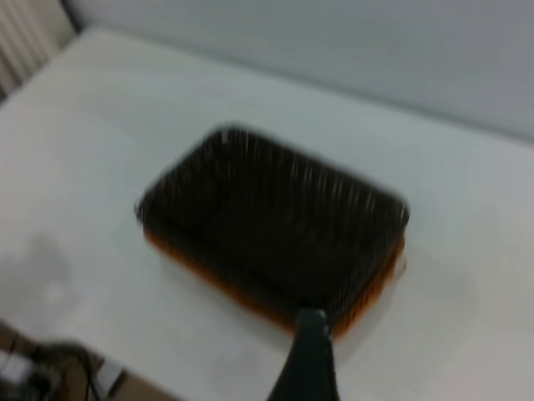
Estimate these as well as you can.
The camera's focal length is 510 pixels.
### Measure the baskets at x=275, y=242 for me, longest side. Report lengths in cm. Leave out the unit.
29.8

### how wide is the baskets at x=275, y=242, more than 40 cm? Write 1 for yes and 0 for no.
0

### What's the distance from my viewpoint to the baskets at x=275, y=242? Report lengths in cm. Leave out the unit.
69.5

